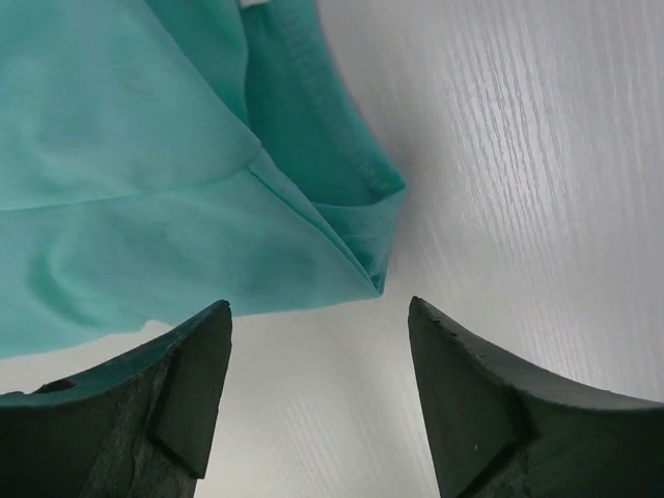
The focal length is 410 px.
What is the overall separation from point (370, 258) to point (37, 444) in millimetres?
121

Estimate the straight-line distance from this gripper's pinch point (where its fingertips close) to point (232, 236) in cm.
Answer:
4.2

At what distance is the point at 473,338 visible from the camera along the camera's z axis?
0.104 m

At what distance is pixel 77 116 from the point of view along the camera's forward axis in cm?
12.8

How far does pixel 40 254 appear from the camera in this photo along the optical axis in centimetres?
16.6

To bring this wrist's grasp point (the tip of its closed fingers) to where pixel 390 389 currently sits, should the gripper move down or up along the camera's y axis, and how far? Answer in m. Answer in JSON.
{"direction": "down", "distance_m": 0.049}

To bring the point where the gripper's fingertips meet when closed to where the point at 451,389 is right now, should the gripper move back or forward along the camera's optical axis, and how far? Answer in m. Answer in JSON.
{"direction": "back", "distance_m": 0.050}

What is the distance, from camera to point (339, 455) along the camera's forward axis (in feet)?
0.749

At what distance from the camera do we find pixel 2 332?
19.1 cm

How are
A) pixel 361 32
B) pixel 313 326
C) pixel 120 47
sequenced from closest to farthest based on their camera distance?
pixel 120 47, pixel 361 32, pixel 313 326

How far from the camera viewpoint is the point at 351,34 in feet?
0.464

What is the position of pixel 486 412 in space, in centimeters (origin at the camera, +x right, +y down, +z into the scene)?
(3.0, 3.1, 7.9)

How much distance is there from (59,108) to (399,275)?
13.8 cm

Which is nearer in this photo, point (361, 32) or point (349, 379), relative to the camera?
point (361, 32)

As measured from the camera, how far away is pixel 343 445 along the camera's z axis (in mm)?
224

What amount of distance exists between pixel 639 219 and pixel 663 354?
0.067 m

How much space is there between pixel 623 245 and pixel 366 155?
107 mm

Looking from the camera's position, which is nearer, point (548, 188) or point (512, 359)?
point (512, 359)

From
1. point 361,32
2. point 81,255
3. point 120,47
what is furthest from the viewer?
point 81,255

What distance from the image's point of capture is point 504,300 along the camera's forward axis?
6.90 inches

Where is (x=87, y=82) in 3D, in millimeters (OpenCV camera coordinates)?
(-75, -52, 123)

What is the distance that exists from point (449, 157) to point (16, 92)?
0.149 metres

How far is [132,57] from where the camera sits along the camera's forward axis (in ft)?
0.383

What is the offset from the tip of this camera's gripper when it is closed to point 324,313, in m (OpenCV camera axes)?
(0.000, 0.009, 0.041)

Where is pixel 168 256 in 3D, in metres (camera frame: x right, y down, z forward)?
(-0.064, 0.002, 0.159)

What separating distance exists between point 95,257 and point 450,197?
0.472 feet

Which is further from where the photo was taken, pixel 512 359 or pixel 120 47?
pixel 120 47
